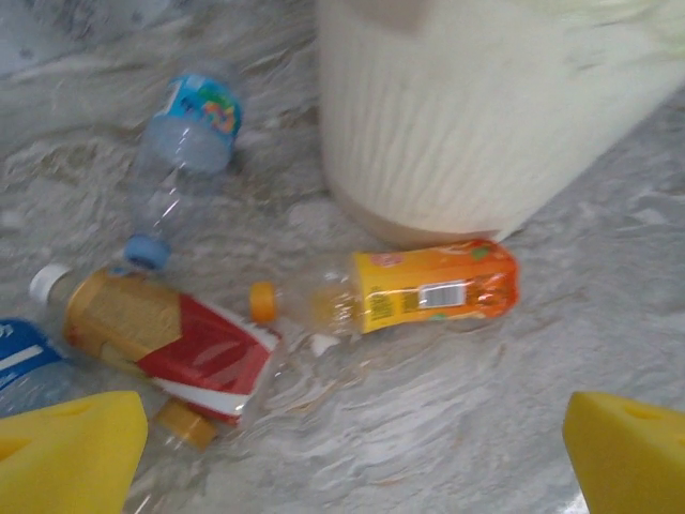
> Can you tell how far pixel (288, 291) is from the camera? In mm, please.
313 millimeters.
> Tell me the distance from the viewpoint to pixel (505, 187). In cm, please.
27.1 centimeters.
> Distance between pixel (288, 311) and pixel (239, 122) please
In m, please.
0.187 meters.
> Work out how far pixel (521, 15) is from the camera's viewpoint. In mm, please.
160 millimeters.
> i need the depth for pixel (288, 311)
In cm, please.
31.3 centimeters.
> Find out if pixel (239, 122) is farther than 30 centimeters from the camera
Yes.
